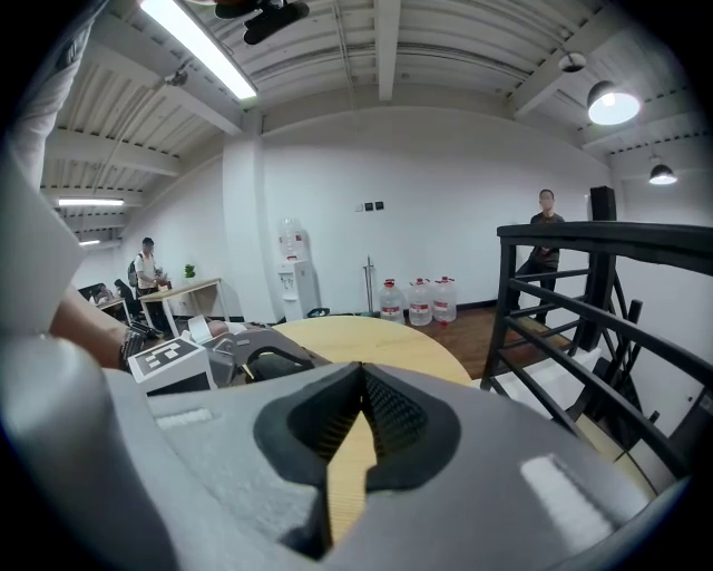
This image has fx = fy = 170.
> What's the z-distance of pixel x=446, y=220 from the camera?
66.6 inches
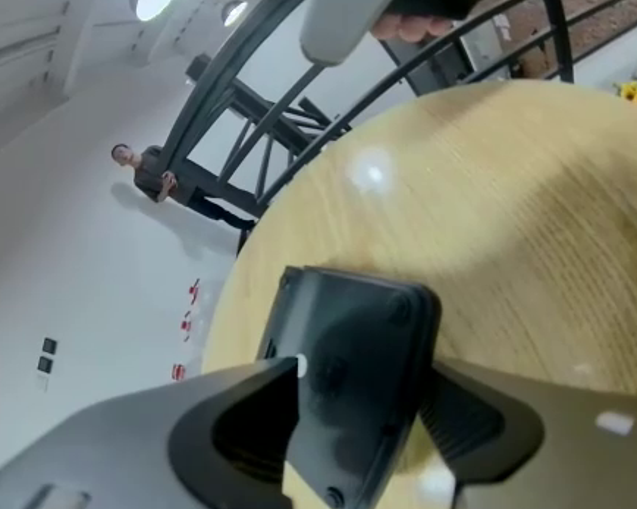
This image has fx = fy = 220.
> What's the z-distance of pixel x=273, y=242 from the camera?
11.5 inches
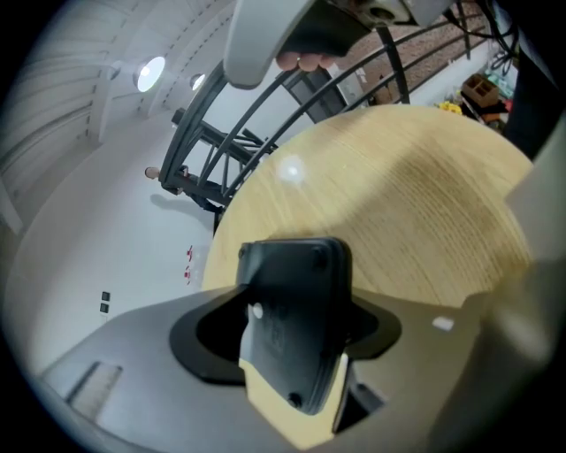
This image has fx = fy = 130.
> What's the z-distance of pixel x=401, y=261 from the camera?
2.9 inches
